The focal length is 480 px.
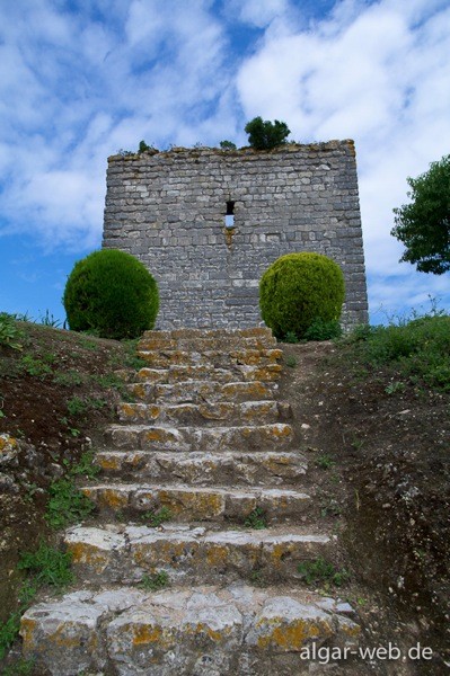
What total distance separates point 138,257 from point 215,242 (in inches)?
71.7

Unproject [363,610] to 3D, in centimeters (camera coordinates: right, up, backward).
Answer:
(66, -130, -230)

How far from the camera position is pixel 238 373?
5121 millimetres

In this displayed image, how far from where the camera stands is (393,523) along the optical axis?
8.70ft

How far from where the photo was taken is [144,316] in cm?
714

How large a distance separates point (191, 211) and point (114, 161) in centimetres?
232

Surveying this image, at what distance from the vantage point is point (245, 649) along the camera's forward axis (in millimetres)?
2168

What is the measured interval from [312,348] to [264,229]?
18.9 ft

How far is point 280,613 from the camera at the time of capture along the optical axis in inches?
87.9

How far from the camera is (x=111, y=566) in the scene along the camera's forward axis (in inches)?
103

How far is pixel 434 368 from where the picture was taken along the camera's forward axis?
157 inches

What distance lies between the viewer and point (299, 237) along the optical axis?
36.3 ft

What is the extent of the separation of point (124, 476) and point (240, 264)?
811 centimetres

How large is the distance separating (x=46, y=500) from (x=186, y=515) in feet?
2.79

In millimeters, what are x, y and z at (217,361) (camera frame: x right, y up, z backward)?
(-88, -259, -5398)

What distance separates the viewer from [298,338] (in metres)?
7.18

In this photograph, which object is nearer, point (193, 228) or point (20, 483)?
point (20, 483)

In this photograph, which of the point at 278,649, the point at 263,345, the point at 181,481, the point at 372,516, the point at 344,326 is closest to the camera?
the point at 278,649

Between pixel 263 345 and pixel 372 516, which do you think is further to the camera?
pixel 263 345

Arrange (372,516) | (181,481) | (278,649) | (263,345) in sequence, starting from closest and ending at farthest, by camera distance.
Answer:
(278,649) < (372,516) < (181,481) < (263,345)

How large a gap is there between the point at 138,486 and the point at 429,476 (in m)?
1.84

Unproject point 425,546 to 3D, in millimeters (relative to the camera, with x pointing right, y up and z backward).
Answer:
(1027, -1070, -2469)

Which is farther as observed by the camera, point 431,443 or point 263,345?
point 263,345
